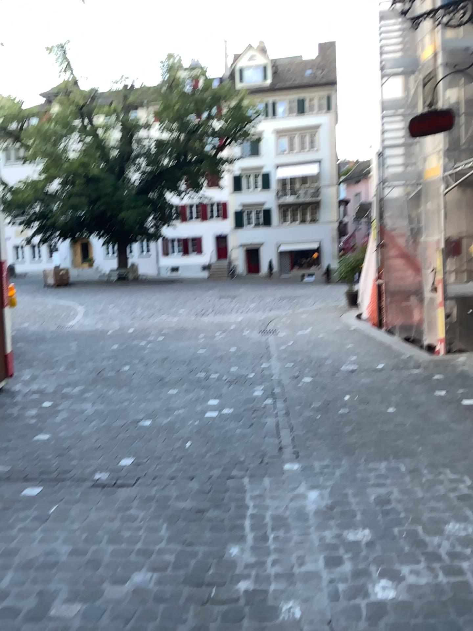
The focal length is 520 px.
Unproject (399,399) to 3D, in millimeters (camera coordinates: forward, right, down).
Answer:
(4703, 1470, 815)

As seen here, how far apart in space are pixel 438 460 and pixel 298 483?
3.07ft

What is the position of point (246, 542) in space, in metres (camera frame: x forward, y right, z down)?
(2.40, 0.05, 1.07)

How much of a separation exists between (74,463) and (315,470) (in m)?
1.57

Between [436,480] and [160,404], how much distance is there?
93.6 inches

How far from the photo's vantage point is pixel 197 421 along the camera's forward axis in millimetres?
4125

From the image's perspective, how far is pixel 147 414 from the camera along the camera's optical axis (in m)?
4.29

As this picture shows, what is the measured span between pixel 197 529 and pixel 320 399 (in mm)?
2410

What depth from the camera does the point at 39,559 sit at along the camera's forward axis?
7.64 ft

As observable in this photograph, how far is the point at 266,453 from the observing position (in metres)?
3.50

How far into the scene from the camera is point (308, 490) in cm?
292

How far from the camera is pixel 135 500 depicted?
2.88 metres

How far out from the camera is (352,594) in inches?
79.6

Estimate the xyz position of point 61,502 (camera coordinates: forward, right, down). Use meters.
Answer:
(2.89, -0.96, 1.07)

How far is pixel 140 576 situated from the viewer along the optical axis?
2.17 m

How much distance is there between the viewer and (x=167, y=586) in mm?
2113
